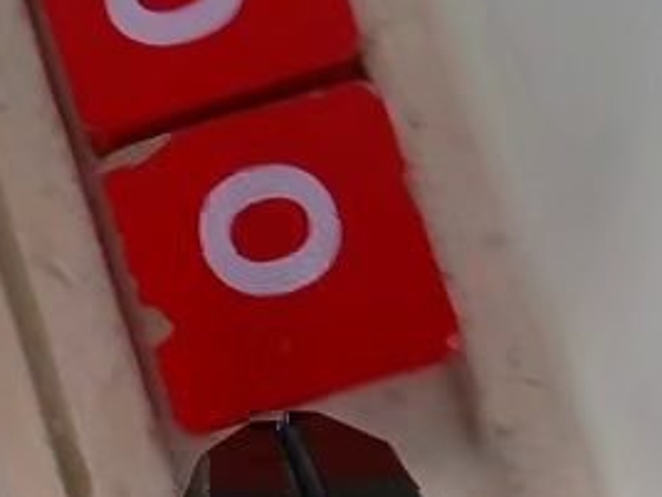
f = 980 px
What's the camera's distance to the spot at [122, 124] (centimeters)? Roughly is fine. 11 cm
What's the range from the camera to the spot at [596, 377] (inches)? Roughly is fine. 5 in
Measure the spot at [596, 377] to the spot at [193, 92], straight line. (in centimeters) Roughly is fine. 6 cm
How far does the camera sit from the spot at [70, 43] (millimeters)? 106 mm
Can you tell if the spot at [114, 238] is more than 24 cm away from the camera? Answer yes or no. no
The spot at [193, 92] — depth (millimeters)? 107 mm
